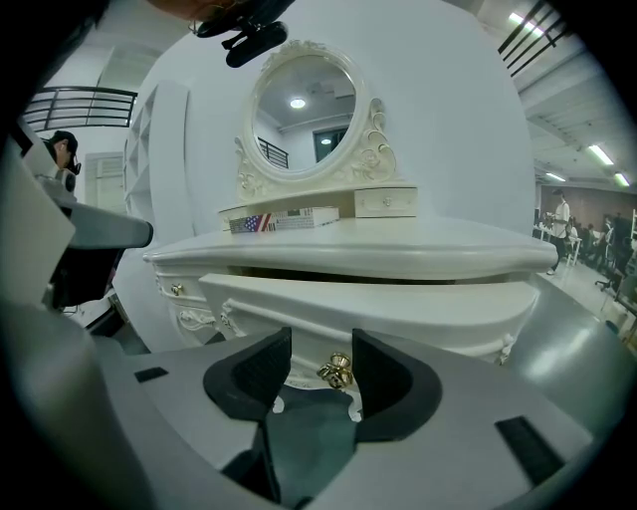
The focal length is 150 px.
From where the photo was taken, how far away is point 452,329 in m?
0.076

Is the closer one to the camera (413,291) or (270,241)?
(413,291)

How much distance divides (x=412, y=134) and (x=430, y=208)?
0.264 m

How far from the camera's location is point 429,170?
15.87 inches

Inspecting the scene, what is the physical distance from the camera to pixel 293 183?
53.1 centimetres

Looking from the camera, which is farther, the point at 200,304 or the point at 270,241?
the point at 200,304

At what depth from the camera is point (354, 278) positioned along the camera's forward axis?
5.41 inches

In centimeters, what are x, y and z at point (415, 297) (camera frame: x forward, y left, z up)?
(10.4, -7.4, -3.3)

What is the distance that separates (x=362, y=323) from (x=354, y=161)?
20.24 inches

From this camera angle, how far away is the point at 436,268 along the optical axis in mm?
99

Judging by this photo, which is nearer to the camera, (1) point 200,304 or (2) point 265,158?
(1) point 200,304

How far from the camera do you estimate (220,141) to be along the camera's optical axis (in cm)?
58.3

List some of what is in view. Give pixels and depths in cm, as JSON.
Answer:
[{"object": "gold knob", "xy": [335, 372], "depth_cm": 10.1}]

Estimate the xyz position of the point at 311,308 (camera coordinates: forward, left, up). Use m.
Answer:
(0.111, 0.007, -0.040)

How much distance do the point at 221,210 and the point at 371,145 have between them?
1.984 ft

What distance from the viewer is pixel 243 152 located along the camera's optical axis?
21.36 inches

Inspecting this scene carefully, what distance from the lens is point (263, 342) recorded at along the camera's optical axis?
8.0 centimetres

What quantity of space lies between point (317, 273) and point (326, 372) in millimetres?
89
